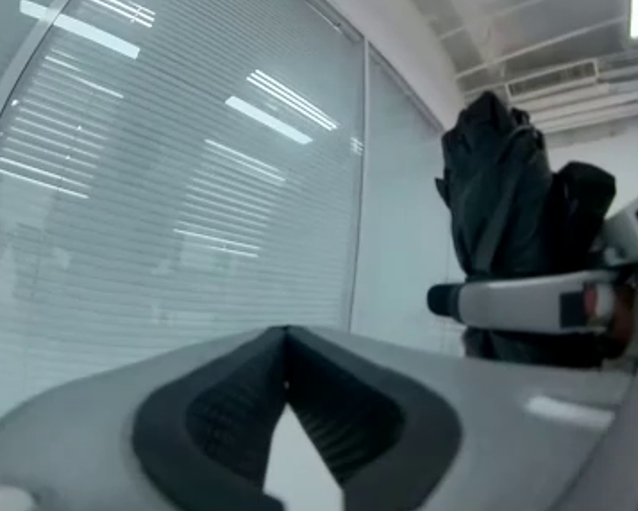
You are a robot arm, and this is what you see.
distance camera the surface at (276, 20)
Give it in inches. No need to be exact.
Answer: It's roughly 33 inches from the lens.
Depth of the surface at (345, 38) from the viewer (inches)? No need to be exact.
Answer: About 48 inches from the camera.
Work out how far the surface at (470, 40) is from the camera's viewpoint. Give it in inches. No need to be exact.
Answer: I'd estimate 96 inches.
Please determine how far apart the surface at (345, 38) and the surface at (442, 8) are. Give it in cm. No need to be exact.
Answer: That's roughly 204 centimeters.
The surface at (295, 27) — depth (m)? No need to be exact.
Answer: Roughly 0.92 meters.
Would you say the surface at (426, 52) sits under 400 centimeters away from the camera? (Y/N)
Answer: Y
